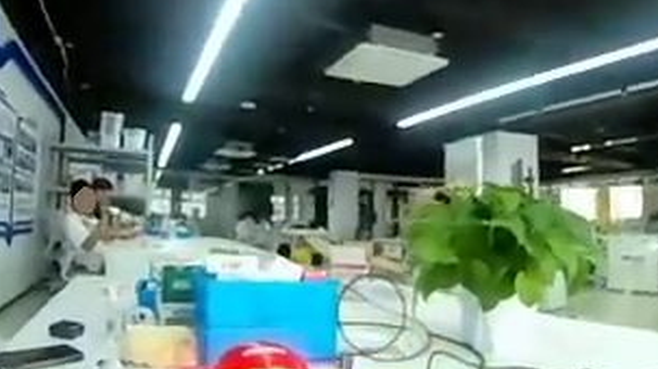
the blue box at (283, 313) z distance from camera:
691 mm
the plant at (500, 244) width across:
192 mm
camera-to-plant at (500, 244) distance:
732 mm
